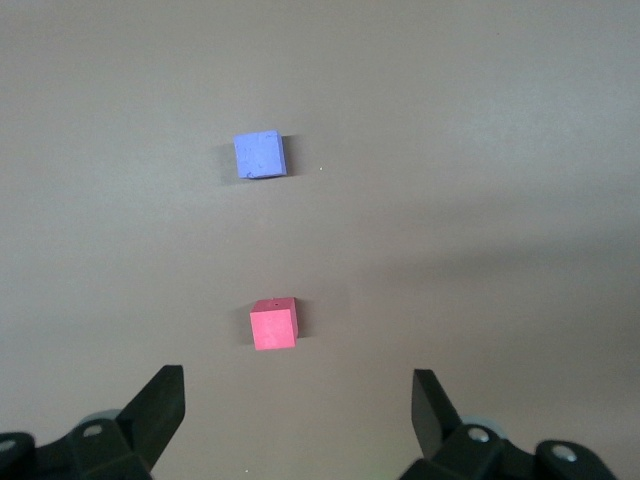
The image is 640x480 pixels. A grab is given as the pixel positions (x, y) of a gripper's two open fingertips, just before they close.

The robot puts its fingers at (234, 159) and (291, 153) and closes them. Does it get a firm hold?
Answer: Yes

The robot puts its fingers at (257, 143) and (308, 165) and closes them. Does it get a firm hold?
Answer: No

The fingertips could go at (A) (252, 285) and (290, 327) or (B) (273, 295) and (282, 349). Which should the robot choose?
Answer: B

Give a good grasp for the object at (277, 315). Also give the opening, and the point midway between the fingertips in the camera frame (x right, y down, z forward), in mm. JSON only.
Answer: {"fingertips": [[249, 325], [302, 319]], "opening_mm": 82, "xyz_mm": [-73, 120, 596]}

